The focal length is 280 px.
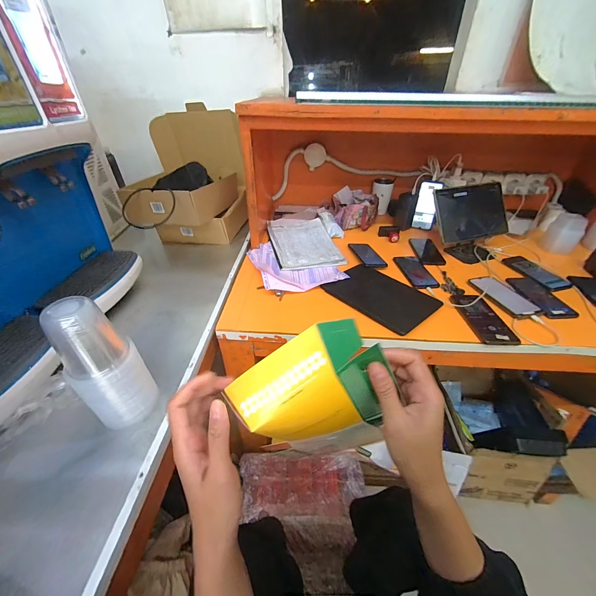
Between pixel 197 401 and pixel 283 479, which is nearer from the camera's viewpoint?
pixel 197 401

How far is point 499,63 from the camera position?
942 millimetres

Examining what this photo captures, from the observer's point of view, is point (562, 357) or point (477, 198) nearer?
point (562, 357)

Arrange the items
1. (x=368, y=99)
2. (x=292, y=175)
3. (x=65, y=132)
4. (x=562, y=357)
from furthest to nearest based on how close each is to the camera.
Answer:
(x=292, y=175)
(x=368, y=99)
(x=562, y=357)
(x=65, y=132)

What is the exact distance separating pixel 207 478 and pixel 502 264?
0.946 meters

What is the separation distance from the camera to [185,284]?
2.649ft

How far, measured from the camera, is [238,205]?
3.209ft

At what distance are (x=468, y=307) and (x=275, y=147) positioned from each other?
879 millimetres

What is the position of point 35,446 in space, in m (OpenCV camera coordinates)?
(-0.401, 0.227, 0.425)

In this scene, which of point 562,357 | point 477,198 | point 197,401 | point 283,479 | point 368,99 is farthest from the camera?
point 477,198

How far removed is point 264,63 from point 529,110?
32.23 inches

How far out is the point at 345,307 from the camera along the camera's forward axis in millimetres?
671

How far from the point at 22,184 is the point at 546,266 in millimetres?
1341

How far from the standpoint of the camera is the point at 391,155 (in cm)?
119.2

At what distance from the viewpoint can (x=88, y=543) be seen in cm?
32.9

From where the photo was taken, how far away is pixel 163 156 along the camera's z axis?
41.27 inches

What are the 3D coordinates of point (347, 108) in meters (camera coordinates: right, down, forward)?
(0.122, -0.468, 0.687)

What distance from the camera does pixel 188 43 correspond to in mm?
927

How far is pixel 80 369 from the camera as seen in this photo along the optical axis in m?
0.381

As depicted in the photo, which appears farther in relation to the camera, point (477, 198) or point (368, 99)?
point (477, 198)

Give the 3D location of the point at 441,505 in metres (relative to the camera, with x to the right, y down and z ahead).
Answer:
(0.123, 0.178, 0.239)

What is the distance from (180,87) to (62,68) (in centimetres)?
59.6

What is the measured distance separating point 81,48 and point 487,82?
4.599 ft
